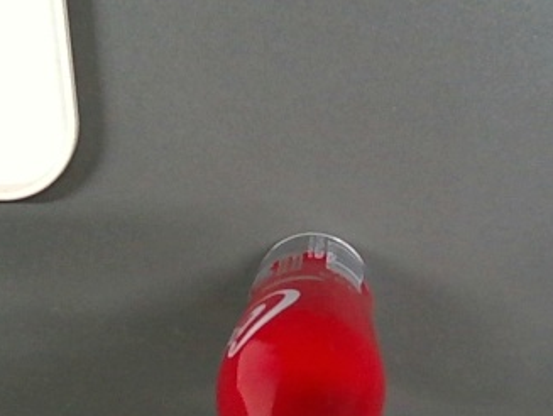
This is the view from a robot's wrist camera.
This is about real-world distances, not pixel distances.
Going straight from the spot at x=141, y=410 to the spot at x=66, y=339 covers 5 centimetres.
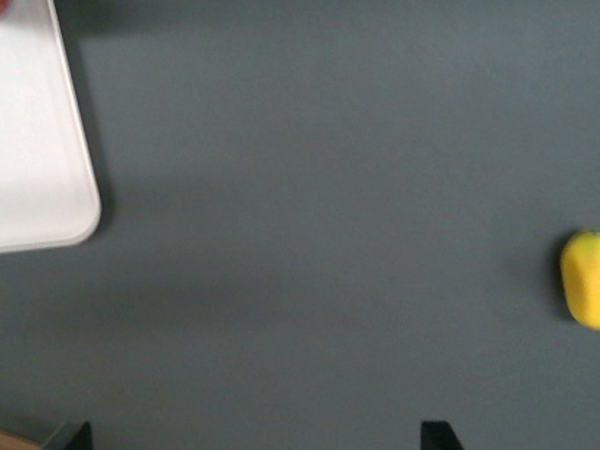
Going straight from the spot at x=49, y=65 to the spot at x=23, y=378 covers 28 centimetres.
